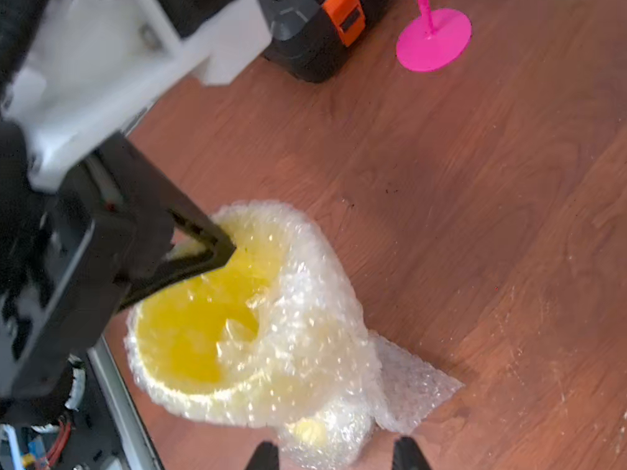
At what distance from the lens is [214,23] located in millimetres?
145

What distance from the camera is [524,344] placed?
267 mm

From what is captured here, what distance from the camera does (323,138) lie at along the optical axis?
0.418 meters

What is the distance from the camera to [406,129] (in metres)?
0.374

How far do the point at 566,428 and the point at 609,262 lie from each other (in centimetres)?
10.2

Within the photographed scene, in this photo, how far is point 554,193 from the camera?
29.2 cm

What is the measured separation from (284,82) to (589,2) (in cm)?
30.0

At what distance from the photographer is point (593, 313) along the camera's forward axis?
0.836ft

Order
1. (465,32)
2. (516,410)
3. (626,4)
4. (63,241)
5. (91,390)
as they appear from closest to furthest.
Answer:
(63,241) < (516,410) < (626,4) < (465,32) < (91,390)

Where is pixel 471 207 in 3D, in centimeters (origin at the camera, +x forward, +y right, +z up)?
(31.9, 12.4, 2.1)

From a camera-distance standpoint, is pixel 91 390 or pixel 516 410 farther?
pixel 91 390

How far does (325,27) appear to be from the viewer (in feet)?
1.364

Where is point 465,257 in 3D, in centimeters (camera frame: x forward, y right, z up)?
(30.6, 11.5, -1.5)

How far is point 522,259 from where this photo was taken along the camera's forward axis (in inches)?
11.28

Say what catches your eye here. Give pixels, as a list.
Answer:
- yellow goblet (201, 325)

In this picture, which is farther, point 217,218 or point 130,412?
point 130,412

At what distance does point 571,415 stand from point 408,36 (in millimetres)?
339

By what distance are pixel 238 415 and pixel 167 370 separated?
0.140ft
